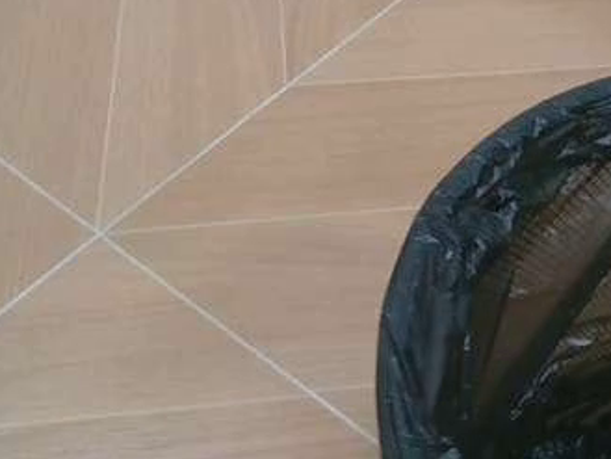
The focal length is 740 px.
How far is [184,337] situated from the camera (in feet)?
1.617

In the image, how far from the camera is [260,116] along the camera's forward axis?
0.612 meters

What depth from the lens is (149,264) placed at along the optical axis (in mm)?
531

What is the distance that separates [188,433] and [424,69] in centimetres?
36.2

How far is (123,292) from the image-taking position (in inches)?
20.43

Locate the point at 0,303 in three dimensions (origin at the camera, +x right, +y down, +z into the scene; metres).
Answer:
(-0.203, 0.052, 0.521)

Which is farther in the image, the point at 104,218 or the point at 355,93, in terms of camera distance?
the point at 355,93

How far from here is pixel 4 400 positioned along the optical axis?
18.76 inches

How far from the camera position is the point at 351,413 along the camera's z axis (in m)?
0.447

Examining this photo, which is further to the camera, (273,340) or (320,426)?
(273,340)

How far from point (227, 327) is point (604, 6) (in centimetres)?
45.8

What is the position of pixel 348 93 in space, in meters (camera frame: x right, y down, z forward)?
(0.037, -0.110, 0.620)

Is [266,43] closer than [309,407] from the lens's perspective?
No

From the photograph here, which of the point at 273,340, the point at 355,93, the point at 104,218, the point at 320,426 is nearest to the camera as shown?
the point at 320,426

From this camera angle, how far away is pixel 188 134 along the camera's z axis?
60.4 centimetres

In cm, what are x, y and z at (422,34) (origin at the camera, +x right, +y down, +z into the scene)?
(10.5, -17.0, 66.1)

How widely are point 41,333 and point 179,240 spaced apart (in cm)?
11.0

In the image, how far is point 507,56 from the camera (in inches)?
25.06

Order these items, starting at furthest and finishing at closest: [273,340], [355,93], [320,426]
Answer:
[355,93], [273,340], [320,426]

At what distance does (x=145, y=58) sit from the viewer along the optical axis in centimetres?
66.3

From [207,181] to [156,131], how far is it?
0.227 ft

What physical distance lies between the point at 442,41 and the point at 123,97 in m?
0.273

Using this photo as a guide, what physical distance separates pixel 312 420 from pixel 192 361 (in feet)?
0.296
